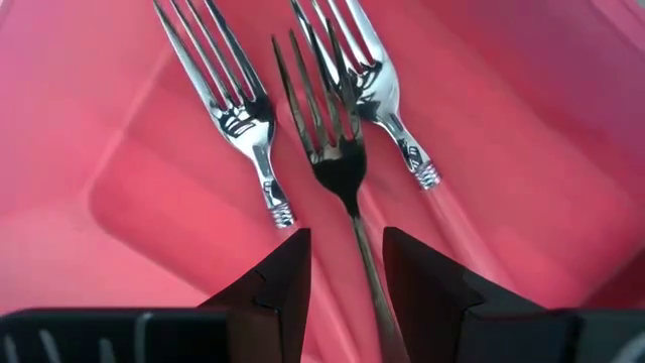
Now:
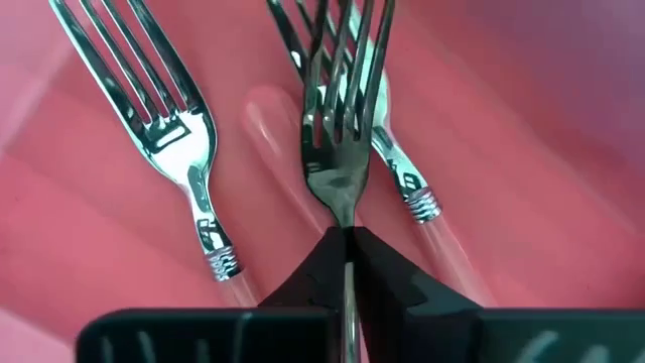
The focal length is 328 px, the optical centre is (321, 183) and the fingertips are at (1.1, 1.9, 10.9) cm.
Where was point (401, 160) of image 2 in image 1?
[409, 139]
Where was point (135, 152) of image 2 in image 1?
[217, 133]
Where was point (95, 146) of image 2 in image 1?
[189, 128]
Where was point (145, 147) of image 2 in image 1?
[223, 130]
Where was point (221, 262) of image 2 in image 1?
[279, 214]
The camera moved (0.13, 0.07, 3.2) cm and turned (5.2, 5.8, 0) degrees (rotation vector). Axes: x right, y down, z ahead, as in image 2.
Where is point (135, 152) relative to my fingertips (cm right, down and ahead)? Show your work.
Same point in image 1: (217, 133)
Lens distortion: small
Without the rotation = (217, 133) rotated by (-5.2, -5.8, 0) degrees = (180, 162)
Parallax in x = 180 − 135 = 45 px
Pixels from centre = 180 − 321 = -141 px
Depth = (focal length × move right − pixels from centre × move ahead) ÷ parallax = (328 × 0.13 − (-141) × 3.2) ÷ 45 = (42.64 − (-451.2)) ÷ 45 = 493.84 ÷ 45 = 11.0 cm
Right of the camera = (x − centre x) × depth ÷ focal length = (135 − 321) × 11.0 ÷ 328 = -6.2 cm
Down from the camera = (y − centre y) × depth ÷ focal length = (152 − 183) × 11.0 ÷ 328 = -1.0 cm
Offset = (right, down, depth) − fingertips = (-6.2, -1.0, 11.0) − (1.1, 1.9, 10.9) = (-7.3, -2.9, 0.1) cm
If I closed now, would that point be between the fingertips? no
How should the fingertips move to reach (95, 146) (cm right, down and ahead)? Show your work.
Same point in image 1: (189, 128)
Lens distortion: small
Without the rotation = (189, 128) rotated by (-5.2, -5.8, 0) degrees = (150, 156)
Parallax in x = 150 − 95 = 55 px
Pixels from centre = 150 − 321 = -171 px
Depth = (focal length × move right − pixels from centre × move ahead) ÷ parallax = (328 × 0.13 − (-171) × 3.2) ÷ 55 = (42.64 − (-547.2)) ÷ 55 = 589.84 ÷ 55 = 10.7 cm
Right of the camera = (x − centre x) × depth ÷ focal length = (95 − 321) × 10.7 ÷ 328 = -7.4 cm
Down from the camera = (y − centre y) × depth ÷ focal length = (146 − 183) × 10.7 ÷ 328 = -1.2 cm
Offset = (right, down, depth) − fingertips = (-7.4, -1.2, 10.7) − (1.1, 1.9, 10.9) = (-8.5, -3.1, -0.2) cm
If I closed now, would that point be between the fingertips? no
